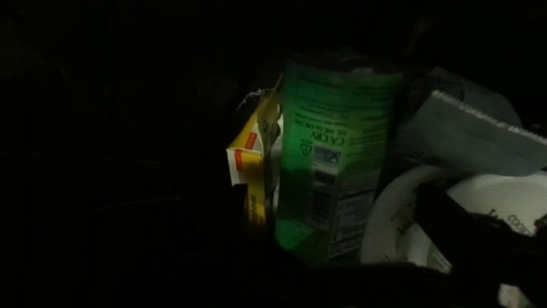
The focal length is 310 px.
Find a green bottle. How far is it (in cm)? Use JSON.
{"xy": [336, 102], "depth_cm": 16.6}
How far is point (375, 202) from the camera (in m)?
0.224
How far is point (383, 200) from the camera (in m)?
0.223
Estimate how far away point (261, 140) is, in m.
0.199
